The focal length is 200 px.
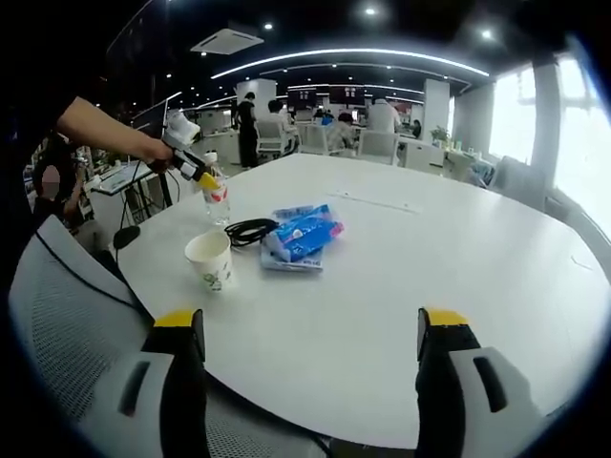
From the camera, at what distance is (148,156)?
31.6cm

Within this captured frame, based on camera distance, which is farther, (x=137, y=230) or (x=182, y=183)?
(x=182, y=183)

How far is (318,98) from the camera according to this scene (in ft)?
10.56

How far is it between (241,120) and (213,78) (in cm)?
300.0

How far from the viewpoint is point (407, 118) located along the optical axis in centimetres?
491.2

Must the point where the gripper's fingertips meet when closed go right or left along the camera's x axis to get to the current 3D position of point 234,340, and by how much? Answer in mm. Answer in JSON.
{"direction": "left", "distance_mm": 108}

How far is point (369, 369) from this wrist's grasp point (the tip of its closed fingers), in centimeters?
13.8

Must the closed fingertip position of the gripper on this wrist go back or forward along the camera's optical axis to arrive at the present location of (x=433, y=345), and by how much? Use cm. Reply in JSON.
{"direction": "back", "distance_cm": 6.3}

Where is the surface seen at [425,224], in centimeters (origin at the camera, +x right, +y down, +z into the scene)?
(30.9, -0.1, 47.4)

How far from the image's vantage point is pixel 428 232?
0.44 m

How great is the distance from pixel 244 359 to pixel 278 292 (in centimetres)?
12.0

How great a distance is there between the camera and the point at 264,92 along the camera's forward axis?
5126 millimetres

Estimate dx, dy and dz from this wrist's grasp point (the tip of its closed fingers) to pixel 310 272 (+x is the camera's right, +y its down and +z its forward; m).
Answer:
(-0.009, 0.025, 0.207)

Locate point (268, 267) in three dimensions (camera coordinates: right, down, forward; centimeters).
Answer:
(-7.0, 7.4, 34.1)

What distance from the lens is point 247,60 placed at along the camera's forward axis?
3.69 m

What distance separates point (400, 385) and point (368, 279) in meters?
0.19

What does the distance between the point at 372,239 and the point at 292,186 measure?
0.39m

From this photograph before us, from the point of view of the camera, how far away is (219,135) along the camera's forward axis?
4.48m

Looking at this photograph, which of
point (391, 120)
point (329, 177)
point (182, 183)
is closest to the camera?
point (329, 177)

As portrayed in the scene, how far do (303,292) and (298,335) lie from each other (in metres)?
0.08

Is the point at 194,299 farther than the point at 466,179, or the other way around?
the point at 466,179

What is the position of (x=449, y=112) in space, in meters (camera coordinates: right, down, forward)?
(3.943, -3.186, 3.975)

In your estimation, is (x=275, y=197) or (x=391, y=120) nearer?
(x=275, y=197)

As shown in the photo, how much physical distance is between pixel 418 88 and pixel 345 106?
3.65 meters

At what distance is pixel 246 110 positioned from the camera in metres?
3.28

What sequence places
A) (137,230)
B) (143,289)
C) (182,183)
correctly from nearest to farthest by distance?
(143,289) < (137,230) < (182,183)

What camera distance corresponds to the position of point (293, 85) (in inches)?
210.21
